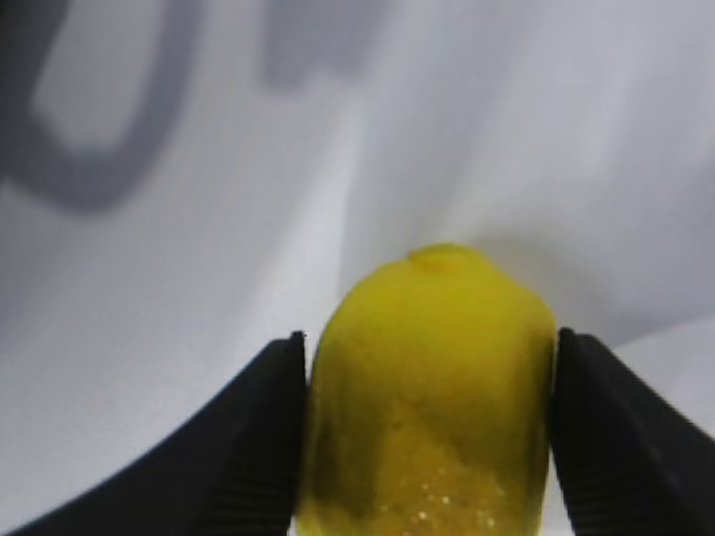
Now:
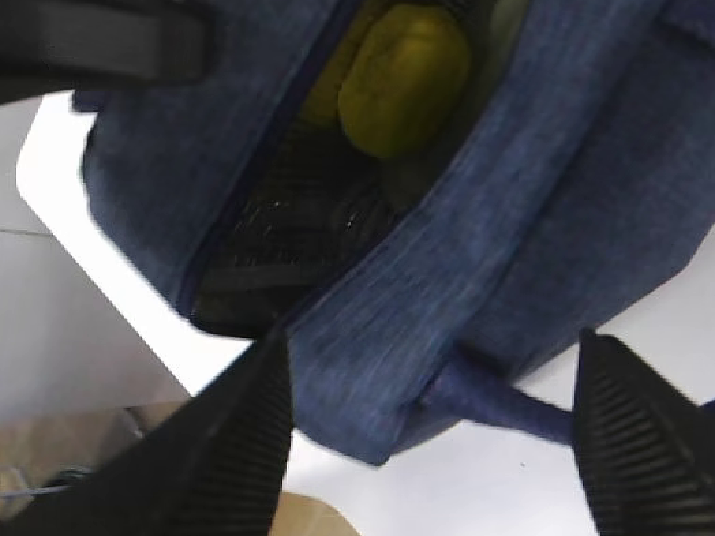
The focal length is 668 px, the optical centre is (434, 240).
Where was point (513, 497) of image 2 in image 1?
out of view
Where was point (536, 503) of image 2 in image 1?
out of view
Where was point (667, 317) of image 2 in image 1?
[20, 435]
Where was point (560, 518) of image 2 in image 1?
out of view
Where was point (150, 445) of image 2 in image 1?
on the gripper
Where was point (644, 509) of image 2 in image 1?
on the gripper
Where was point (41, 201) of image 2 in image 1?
out of view
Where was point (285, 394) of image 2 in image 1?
on the gripper
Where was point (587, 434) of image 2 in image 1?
on the gripper
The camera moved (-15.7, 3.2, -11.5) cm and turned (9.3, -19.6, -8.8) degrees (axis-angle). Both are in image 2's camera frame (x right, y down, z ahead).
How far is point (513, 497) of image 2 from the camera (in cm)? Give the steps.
Same point in image 1: out of view, so can't triangulate
Estimated depth: about 34.6 cm
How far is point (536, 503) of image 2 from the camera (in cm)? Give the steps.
Same point in image 1: out of view, so can't triangulate
Estimated depth: about 33.9 cm
